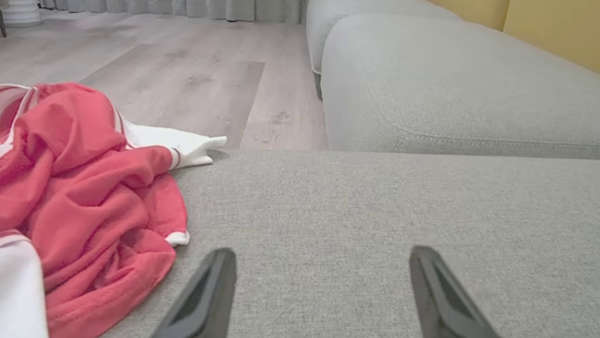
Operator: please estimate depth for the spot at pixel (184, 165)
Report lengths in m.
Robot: About 0.379 m from the camera.
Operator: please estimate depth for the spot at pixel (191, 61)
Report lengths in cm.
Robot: Estimated at 231.1 cm.
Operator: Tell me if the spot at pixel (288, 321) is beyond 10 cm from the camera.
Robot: yep
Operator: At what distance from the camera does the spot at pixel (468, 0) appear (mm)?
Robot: The spot at pixel (468, 0) sits about 1888 mm away.
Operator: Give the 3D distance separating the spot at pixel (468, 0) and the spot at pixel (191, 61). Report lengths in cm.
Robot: Around 130.7 cm, point to point.
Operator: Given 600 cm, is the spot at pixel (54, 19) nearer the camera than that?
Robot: yep
